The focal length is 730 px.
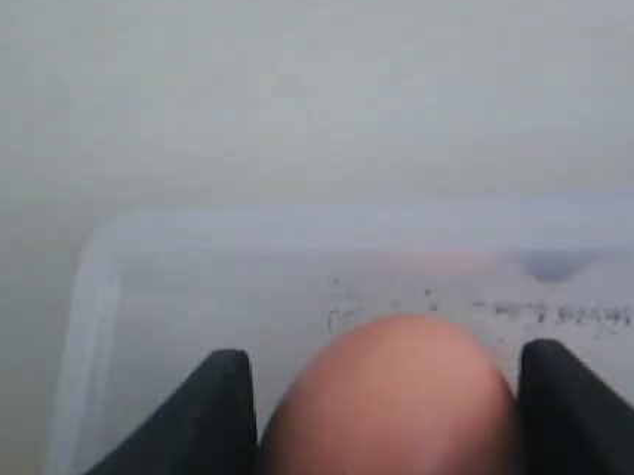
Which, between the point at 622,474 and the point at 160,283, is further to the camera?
the point at 160,283

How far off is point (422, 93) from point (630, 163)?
0.152ft

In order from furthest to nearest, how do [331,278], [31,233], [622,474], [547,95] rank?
[31,233] > [331,278] > [547,95] > [622,474]

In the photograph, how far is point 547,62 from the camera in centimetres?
14.1

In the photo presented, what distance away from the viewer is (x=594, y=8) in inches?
5.42

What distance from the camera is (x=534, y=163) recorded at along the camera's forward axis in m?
0.14

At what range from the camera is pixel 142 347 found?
18.7cm

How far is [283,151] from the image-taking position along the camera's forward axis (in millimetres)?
172

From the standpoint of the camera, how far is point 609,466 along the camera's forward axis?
3.15 inches

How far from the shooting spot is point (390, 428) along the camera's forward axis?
0.10 m

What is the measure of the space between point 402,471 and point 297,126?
0.10 m

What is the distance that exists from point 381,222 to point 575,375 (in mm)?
62

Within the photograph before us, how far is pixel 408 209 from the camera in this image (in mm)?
151

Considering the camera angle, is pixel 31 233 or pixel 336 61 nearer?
pixel 336 61

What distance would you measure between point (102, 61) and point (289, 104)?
0.227 ft

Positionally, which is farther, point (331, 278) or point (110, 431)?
point (110, 431)

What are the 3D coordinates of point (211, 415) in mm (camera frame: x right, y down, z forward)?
(-14, 23, 98)

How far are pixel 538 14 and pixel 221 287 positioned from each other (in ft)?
0.31

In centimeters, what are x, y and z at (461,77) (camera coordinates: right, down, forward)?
(3.0, -3.4, 15.0)

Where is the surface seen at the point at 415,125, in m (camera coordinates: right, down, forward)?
(0.021, -0.024, 0.154)

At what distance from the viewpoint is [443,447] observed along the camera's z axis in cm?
9.5

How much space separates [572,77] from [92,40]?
5.58 inches

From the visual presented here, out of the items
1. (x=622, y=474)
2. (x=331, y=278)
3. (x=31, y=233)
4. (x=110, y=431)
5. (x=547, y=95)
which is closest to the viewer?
(x=622, y=474)
